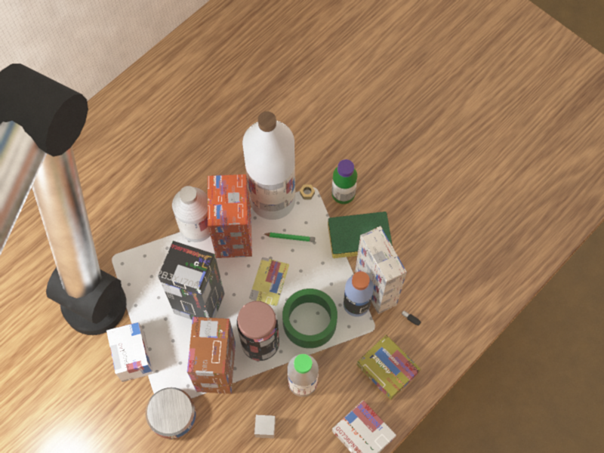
**Find the depth of the box located at (192, 281). [feet]**
4.9

**Point (248, 236) is how far from the box located at (192, 281) in feet?**
0.6

**I'm checking: point (248, 236) further than 4 feet from the camera? Reply YES or NO.**
YES

**Depth estimate for the bottle located at (270, 167), please. [feet]**
5.1

**Find the distance between the can located at (171, 413) and the camera. [feet]**
5.2

